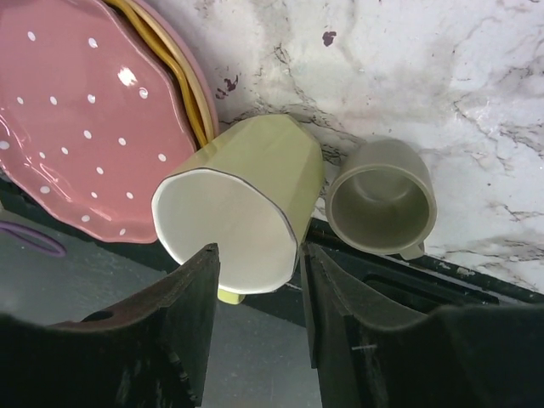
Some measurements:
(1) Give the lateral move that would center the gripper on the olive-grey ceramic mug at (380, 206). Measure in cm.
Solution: right: 8.6 centimetres
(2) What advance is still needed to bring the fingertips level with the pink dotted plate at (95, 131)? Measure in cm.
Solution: 12.5 centimetres
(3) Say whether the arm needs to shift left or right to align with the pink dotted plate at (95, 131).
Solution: left
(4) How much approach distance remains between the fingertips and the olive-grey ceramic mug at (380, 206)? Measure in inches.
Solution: 3.2 inches
